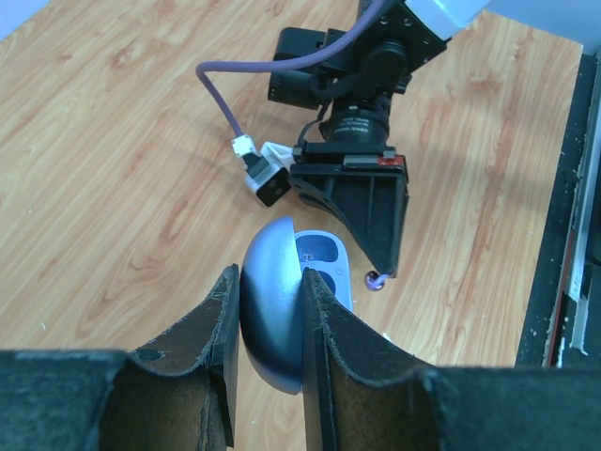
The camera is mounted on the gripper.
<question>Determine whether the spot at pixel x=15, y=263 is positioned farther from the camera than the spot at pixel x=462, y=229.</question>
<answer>No.</answer>
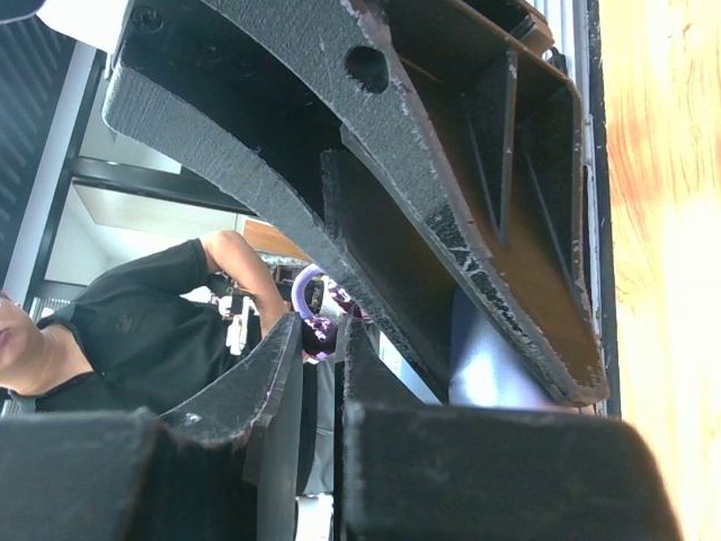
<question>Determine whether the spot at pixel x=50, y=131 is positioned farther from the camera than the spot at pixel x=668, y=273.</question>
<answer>Yes.</answer>
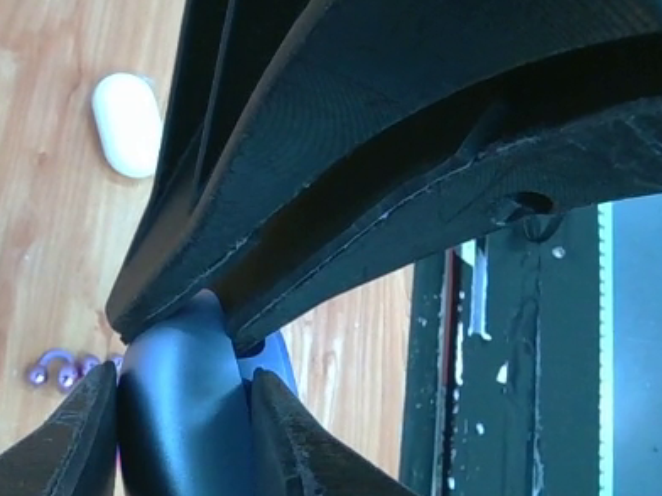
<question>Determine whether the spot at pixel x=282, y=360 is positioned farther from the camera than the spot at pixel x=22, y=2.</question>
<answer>No.</answer>
